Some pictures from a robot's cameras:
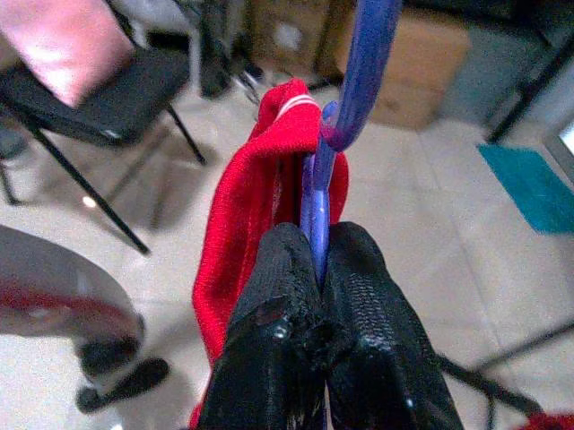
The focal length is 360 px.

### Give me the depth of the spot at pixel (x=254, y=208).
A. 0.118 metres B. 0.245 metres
A. 0.118 metres

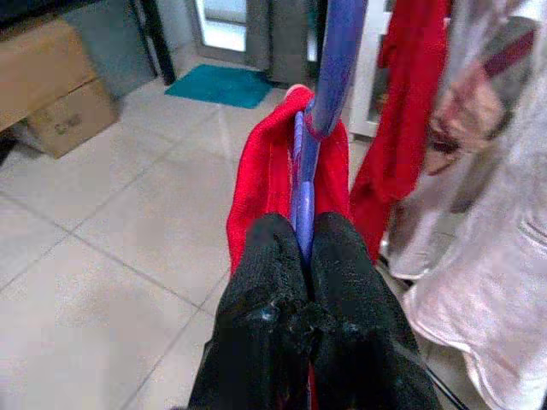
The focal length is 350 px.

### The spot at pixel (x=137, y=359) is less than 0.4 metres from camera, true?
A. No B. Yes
A. No

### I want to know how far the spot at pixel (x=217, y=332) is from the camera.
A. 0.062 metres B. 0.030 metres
A. 0.062 metres

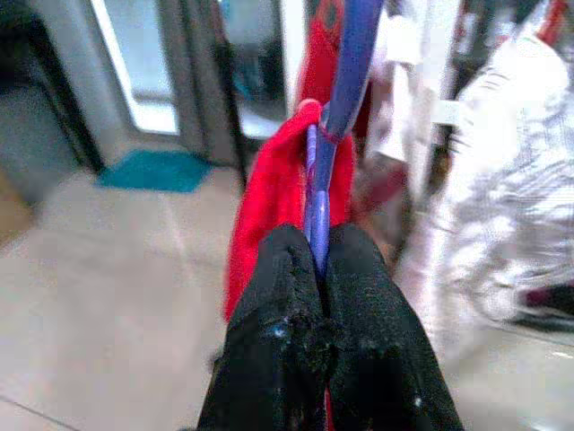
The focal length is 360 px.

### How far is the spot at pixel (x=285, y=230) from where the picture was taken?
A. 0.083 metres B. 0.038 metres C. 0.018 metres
A. 0.083 metres

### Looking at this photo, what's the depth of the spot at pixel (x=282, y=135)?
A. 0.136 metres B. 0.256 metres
A. 0.136 metres

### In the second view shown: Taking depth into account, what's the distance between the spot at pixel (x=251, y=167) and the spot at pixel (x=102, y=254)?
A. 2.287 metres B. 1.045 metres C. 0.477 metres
B. 1.045 metres

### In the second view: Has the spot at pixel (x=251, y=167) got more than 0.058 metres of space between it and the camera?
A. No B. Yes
B. Yes

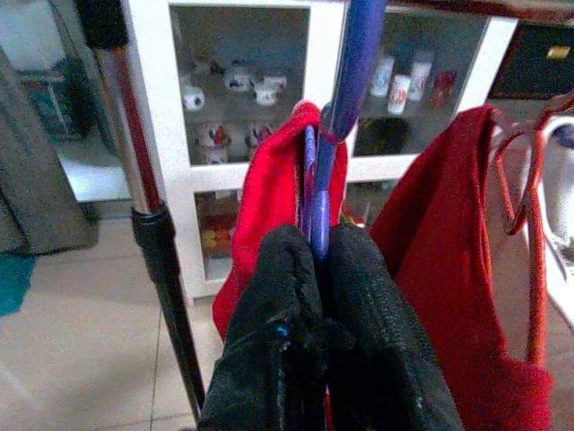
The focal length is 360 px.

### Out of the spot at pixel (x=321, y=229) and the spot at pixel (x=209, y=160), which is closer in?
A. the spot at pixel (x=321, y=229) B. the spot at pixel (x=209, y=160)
A. the spot at pixel (x=321, y=229)

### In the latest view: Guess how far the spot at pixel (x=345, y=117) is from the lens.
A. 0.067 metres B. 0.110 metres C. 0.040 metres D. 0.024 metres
A. 0.067 metres

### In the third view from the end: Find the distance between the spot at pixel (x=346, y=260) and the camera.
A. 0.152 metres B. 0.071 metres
B. 0.071 metres

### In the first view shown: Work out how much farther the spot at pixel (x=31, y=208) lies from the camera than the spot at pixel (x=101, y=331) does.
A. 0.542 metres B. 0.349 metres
A. 0.542 metres

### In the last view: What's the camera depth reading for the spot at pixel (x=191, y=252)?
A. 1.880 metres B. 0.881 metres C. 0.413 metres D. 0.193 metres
B. 0.881 metres

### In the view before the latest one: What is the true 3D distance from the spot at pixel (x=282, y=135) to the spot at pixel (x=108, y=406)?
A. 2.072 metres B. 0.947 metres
B. 0.947 metres

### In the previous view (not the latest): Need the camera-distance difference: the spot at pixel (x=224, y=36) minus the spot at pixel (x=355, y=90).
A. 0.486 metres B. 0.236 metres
A. 0.486 metres

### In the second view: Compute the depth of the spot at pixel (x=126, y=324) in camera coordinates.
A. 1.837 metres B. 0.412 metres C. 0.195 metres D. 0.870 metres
D. 0.870 metres

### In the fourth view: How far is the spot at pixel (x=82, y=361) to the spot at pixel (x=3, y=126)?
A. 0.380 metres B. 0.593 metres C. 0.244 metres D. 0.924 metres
B. 0.593 metres

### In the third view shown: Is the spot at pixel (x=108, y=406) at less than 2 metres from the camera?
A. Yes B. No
A. Yes

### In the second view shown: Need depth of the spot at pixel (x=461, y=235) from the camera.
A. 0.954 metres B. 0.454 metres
B. 0.454 metres

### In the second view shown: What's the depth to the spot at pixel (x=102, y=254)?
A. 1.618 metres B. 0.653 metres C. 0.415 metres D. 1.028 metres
D. 1.028 metres

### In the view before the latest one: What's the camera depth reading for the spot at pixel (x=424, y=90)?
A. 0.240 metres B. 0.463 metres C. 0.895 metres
C. 0.895 metres

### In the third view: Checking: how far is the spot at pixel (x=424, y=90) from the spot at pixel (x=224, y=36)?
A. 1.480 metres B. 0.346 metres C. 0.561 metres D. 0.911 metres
C. 0.561 metres

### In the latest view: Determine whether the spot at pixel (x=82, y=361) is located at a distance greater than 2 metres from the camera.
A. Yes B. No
B. No

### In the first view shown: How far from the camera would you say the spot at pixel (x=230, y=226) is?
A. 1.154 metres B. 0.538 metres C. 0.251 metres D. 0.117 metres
D. 0.117 metres

